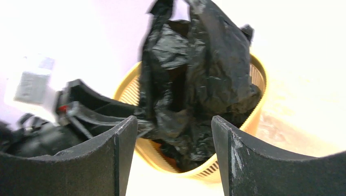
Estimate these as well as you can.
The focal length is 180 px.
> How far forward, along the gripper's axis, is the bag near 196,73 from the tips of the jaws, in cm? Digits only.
9.8
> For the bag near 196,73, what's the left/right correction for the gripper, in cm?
right: 2.8
